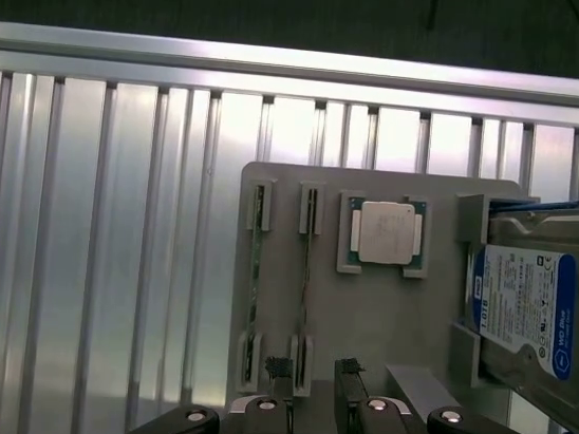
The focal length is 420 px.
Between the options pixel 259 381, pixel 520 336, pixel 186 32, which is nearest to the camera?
pixel 520 336

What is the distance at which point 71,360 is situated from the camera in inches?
12.21

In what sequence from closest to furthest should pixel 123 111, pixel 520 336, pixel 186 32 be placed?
1. pixel 520 336
2. pixel 123 111
3. pixel 186 32

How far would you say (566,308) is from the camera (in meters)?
0.190

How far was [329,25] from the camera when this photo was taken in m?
1.169

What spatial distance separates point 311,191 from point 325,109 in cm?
7.5

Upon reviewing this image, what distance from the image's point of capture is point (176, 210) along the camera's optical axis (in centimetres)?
31.3

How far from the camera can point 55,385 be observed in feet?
1.018

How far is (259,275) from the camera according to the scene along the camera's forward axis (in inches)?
11.95

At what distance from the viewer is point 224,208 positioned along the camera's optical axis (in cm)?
31.1

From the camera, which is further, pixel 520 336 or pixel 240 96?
pixel 240 96

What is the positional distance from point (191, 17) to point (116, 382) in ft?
3.625

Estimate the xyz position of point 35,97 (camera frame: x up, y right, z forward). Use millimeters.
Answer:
(90, -193, 314)

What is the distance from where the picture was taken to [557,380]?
19.3cm

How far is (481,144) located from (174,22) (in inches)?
42.74

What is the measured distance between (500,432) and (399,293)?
21.4 cm

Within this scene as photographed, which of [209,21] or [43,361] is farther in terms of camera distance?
[209,21]

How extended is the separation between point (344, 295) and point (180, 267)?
0.124 metres

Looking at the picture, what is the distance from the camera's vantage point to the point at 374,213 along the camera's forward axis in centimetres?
29.1

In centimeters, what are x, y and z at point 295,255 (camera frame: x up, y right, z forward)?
(-2.8, 0.4, 30.4)

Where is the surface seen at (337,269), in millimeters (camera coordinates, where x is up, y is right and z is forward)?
(-37, 34, 294)

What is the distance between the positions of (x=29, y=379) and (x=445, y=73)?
0.392 meters

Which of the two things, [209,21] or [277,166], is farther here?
[209,21]
